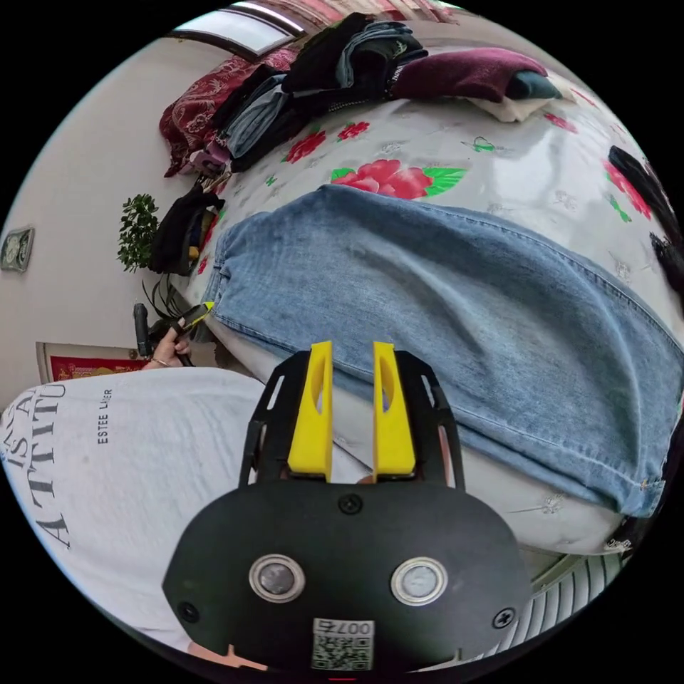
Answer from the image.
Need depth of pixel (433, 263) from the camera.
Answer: 0.219 metres
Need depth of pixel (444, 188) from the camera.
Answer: 0.226 metres
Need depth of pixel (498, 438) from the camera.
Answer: 0.176 metres
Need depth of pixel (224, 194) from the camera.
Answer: 0.722 metres
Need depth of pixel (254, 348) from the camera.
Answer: 0.417 metres
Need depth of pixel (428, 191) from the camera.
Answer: 0.240 metres
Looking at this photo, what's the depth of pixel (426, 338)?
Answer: 0.226 metres
